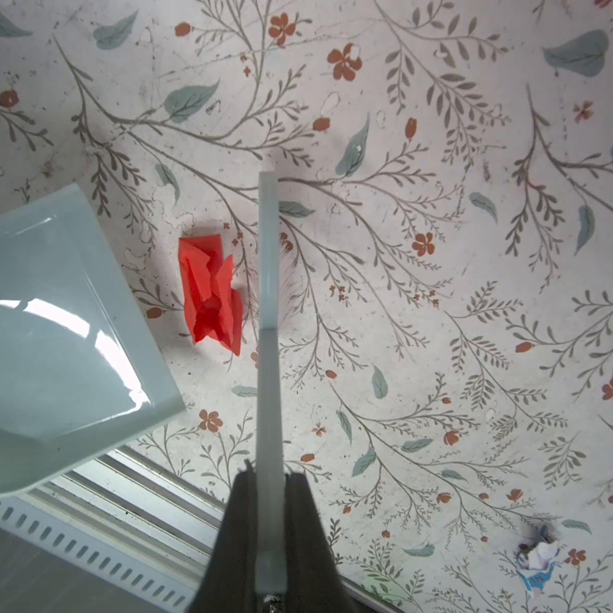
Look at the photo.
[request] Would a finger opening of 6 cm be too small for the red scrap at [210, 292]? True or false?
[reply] False
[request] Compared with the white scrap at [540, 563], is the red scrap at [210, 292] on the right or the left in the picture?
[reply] Left
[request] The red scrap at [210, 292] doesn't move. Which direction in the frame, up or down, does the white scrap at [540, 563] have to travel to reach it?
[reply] Up
